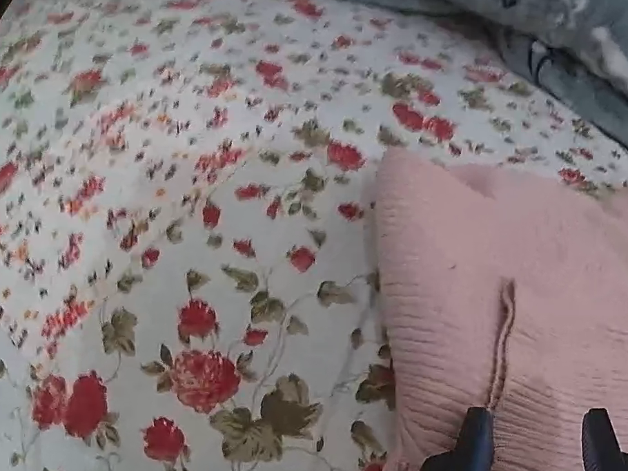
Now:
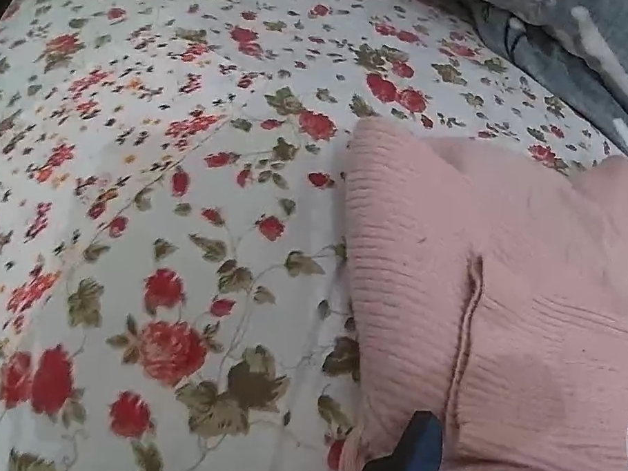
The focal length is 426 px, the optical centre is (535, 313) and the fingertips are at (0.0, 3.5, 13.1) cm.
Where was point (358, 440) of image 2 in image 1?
[398, 460]
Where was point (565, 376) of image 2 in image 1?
[597, 398]
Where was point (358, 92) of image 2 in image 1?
[385, 122]
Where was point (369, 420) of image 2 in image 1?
[406, 442]
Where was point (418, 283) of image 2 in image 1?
[450, 309]
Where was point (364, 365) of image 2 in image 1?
[399, 389]
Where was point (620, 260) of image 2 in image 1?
out of view
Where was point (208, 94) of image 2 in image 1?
[236, 128]
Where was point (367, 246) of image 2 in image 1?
[398, 273]
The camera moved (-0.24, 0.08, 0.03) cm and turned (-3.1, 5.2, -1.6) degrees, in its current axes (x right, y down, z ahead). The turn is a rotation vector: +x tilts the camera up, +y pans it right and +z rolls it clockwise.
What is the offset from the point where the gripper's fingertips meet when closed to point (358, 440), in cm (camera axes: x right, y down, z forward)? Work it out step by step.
In image 1: (398, 460)
Lens distortion: too large to triangulate
Depth by eye ≈ 11.4 cm
Right of the camera ≈ -5.2 cm
Down from the camera ≈ 3.7 cm
From the fingertips = (right, down, depth) - fingertips = (-5.2, 3.7, 11.4) - (0.0, 3.5, 13.1) = (-5.2, 0.2, -1.7) cm
Between the fingers? no
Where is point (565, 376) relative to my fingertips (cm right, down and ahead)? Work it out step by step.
In image 1: (597, 398)
Lens distortion: small
Without the rotation = (597, 398) rotated by (3.1, -5.2, 1.6) degrees = (556, 375)
Parallax in x = 556 - 565 = -9 px, too small to triangulate
Depth by eye ≈ 15.9 cm
Right of the camera = (x - centre x) · depth / focal length = (565 - 535) · 15.9 / 426 = 1.1 cm
Down from the camera = (y - centre y) · depth / focal length = (376 - 313) · 15.9 / 426 = 2.4 cm
From the fingertips = (right, down, depth) - fingertips = (1.1, 2.4, 15.9) - (0.0, 3.5, 13.1) = (1.1, -1.1, 2.8) cm
Between the fingers? no
